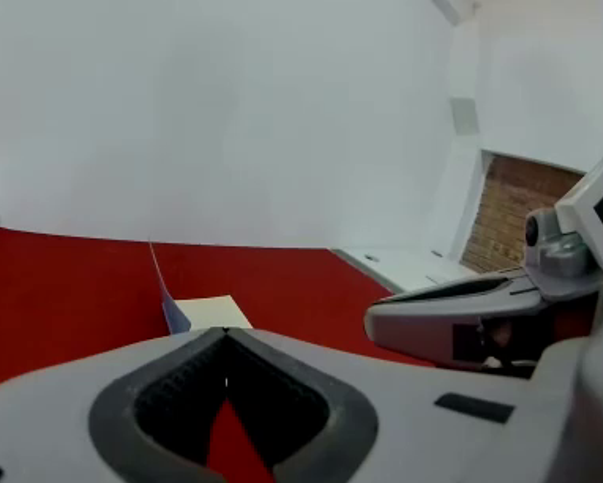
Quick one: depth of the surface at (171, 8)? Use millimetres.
Around 388 millimetres.
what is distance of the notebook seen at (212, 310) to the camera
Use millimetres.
437 millimetres from the camera.
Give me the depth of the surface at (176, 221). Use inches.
24.8 inches, roughly.
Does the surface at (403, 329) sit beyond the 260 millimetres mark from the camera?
No.
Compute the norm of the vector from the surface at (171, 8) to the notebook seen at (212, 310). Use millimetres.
That's roughly 771 millimetres.
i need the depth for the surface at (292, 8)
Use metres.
Somewhere near 0.576 metres.
